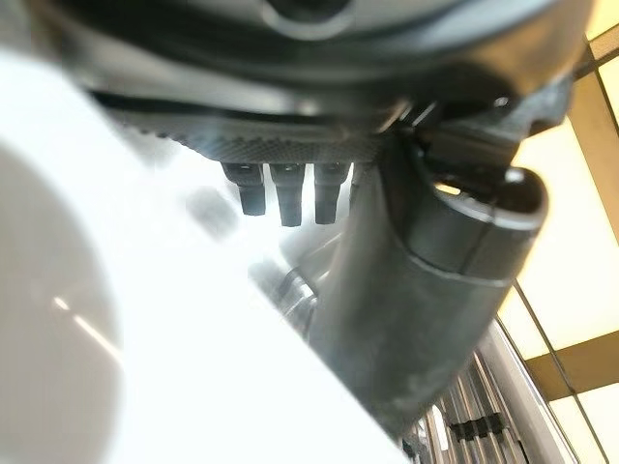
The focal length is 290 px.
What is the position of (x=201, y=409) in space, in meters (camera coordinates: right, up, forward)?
(-0.037, -0.050, 0.090)

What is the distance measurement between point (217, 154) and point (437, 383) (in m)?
0.080

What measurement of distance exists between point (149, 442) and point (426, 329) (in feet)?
0.259

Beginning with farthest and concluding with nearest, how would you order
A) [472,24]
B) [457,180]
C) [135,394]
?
[135,394] → [457,180] → [472,24]

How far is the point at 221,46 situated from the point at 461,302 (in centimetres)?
6.0

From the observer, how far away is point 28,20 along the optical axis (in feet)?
0.130

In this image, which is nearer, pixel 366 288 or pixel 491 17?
pixel 491 17

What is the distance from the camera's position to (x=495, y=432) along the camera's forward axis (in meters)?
0.343

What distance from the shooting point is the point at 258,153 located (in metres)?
0.075

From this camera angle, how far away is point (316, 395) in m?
0.083

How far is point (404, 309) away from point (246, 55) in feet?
0.177

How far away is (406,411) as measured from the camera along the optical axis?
8.0 cm

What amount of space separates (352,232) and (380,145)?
0.020 m

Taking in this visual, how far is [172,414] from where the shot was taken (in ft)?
0.285

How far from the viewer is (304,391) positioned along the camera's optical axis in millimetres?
86

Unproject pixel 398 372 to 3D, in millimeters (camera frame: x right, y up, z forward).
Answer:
(18, -31, 72)

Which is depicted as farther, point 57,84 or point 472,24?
point 57,84

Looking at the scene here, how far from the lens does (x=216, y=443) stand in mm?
84

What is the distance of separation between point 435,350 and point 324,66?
0.061 meters

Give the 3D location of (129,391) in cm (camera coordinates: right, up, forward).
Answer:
(-6.6, -5.0, 10.0)

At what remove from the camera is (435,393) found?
0.250 ft

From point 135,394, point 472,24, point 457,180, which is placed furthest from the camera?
point 135,394

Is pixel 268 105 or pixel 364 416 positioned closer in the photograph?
pixel 268 105
